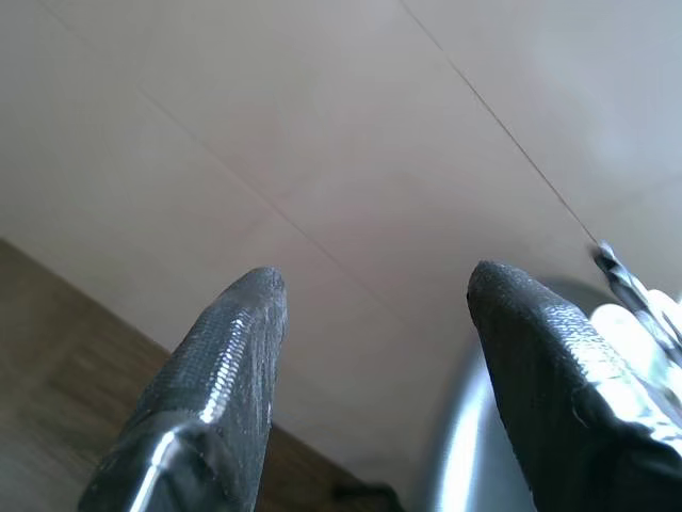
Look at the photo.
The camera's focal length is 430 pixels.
**Question:** How much more remote from the camera is pixel x=236, y=159 than pixel x=336, y=45? Measure in centimetres.
**Answer:** 10.4 centimeters.

**Question:** What's the camera depth reading for pixel x=554, y=122? Measure in centimetres.
**Answer:** The camera is 38.1 centimeters from pixel x=554, y=122.

**Question:** What distance is pixel x=309, y=236 from the camera at? Measure in centimetres.
**Answer:** That's 54.0 centimeters.

**Question:** Please tell me the depth of pixel x=649, y=121 as seen from the camera. Measure in centimetres.
**Answer:** Estimated at 35.8 centimeters.

**Question:** Using depth, how far is pixel x=309, y=236 from pixel x=649, y=121? Measure in centimetres.
**Answer:** I get 36.0 centimeters.

